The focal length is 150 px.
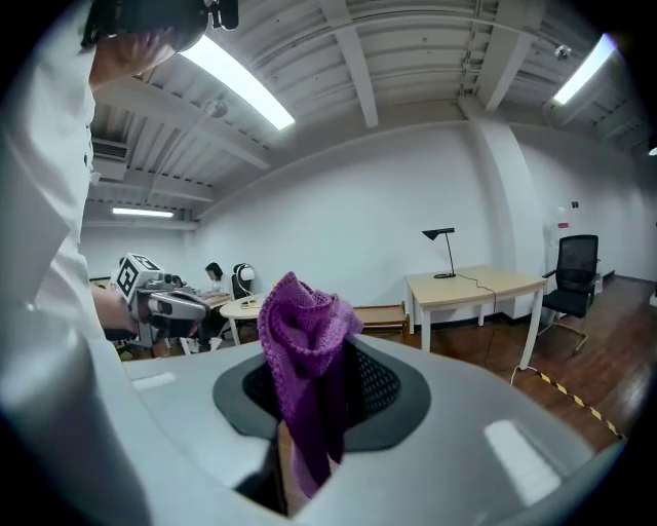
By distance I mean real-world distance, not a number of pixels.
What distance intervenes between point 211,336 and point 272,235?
1.723 metres

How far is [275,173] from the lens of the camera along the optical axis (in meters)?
2.096

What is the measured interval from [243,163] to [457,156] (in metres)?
3.122

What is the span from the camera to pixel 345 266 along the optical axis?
6.225ft

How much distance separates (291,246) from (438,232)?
70.39 inches

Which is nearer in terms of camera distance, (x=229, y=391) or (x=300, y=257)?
(x=229, y=391)

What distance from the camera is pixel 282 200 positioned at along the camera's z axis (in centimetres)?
214.3

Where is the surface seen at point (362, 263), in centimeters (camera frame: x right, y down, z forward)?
(41.2, 3.5, 181.8)

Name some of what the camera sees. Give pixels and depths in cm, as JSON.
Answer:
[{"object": "cloth", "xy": [300, 353], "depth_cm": 7.9}]

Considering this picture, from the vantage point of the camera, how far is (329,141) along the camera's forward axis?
1.704m

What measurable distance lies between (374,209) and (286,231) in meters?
1.224

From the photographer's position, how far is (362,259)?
71.42 inches

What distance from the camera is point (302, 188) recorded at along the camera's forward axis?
6.630 ft

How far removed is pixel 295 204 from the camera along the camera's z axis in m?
2.076

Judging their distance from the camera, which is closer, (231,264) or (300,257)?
(300,257)

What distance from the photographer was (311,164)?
1.940 metres

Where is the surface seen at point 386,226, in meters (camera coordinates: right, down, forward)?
(0.664, -0.389, 1.685)

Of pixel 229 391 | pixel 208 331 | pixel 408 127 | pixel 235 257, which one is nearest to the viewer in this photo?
pixel 229 391
